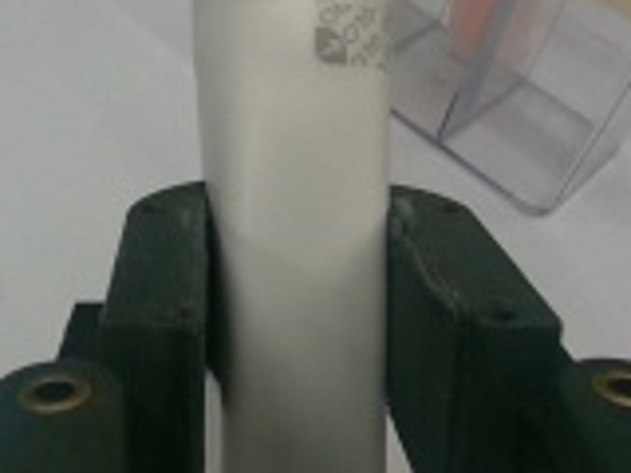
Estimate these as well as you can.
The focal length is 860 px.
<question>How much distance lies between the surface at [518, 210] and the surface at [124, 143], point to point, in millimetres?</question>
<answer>Around 130 millimetres, point to point.</answer>
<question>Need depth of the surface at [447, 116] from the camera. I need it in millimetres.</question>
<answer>The depth is 287 millimetres.</answer>
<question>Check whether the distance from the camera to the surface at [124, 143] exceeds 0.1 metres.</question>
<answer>Yes</answer>
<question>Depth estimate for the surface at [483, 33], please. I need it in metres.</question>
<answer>The surface at [483, 33] sits about 0.259 metres away.</answer>
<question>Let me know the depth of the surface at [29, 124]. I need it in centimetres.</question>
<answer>Maybe 26.7 centimetres.</answer>
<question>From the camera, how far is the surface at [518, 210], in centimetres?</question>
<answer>I'd say 28.8 centimetres.</answer>
